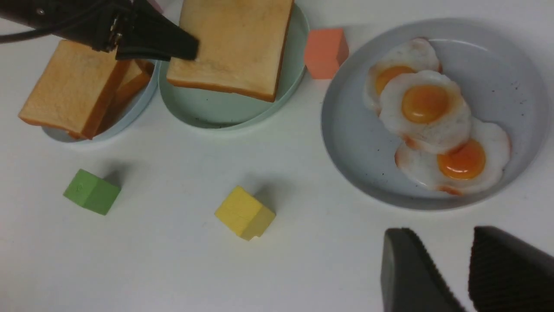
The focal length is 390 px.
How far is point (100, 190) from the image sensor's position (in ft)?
1.396

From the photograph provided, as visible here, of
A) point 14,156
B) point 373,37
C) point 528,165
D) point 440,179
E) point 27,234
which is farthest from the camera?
point 14,156

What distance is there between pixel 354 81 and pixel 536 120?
16.1cm

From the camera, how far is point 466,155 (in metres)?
0.324

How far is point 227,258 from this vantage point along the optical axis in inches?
14.72

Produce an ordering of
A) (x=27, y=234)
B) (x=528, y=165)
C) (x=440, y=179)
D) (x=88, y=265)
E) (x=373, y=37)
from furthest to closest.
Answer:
(x=27, y=234), (x=88, y=265), (x=373, y=37), (x=440, y=179), (x=528, y=165)

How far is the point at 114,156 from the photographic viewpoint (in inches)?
18.71

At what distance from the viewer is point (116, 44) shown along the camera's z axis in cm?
36.3

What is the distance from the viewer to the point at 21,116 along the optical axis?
0.475m

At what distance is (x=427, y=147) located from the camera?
0.331 metres

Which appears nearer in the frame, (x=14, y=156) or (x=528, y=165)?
(x=528, y=165)

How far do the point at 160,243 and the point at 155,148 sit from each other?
4.51 inches

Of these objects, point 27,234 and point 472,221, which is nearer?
point 472,221

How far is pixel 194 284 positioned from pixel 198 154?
13.8cm

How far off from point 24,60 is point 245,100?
42.7 centimetres

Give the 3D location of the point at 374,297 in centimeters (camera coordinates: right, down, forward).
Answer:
(7.2, 10.9, 31.7)

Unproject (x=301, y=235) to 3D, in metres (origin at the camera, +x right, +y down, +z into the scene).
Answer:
(0.015, 0.066, 0.358)

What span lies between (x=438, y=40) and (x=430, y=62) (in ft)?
0.100

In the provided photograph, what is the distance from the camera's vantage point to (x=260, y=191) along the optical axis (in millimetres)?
390

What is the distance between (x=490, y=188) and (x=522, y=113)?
0.073m

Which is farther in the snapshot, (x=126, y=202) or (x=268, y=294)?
(x=126, y=202)

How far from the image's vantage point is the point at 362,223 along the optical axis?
344mm

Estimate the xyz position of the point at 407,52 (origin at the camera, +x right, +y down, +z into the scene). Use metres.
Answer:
(0.118, -0.107, 0.382)
